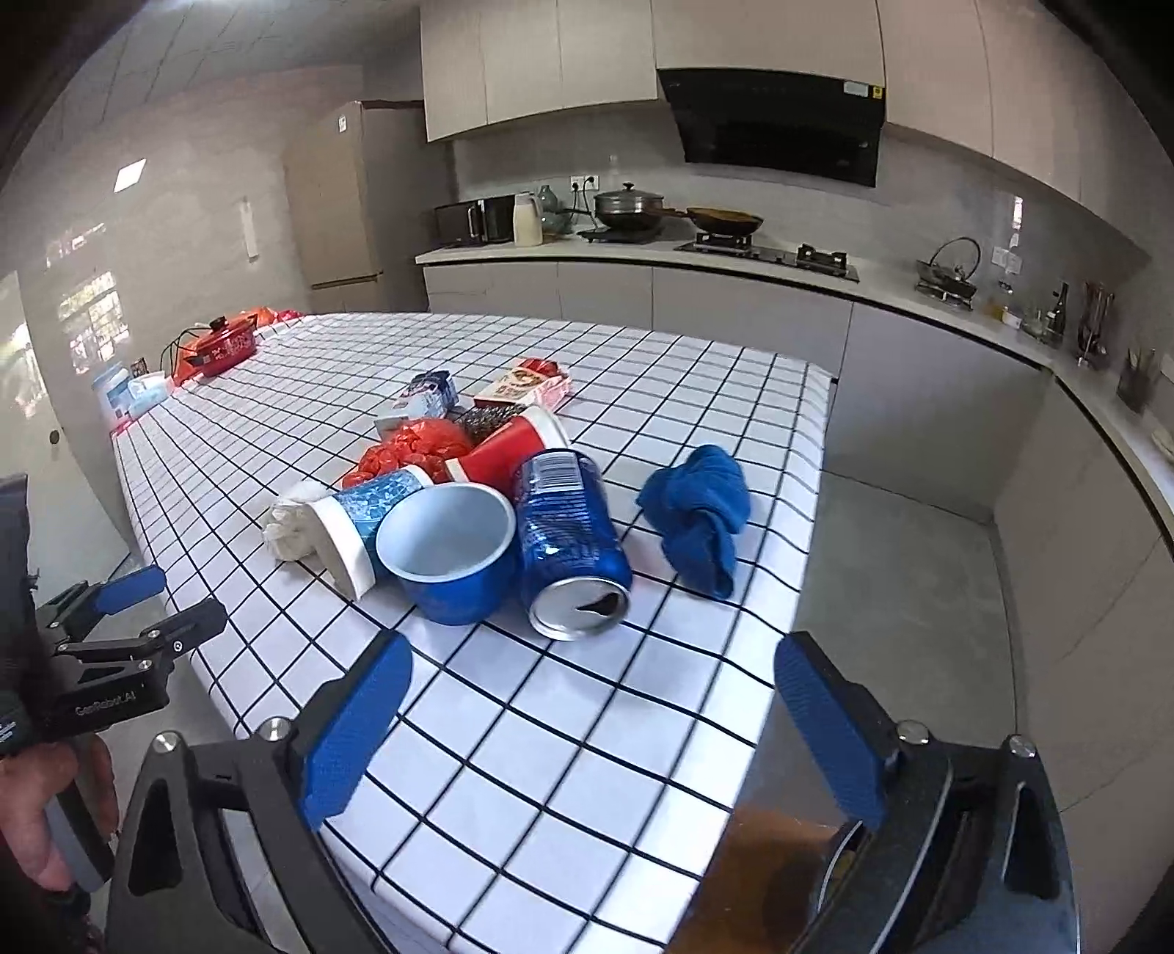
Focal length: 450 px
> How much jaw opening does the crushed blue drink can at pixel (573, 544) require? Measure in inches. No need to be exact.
Around 2 inches, I'd say.
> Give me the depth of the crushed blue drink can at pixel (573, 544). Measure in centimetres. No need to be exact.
Depth: 23 centimetres.
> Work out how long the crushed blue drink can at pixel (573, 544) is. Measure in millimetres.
Approximately 114 millimetres.
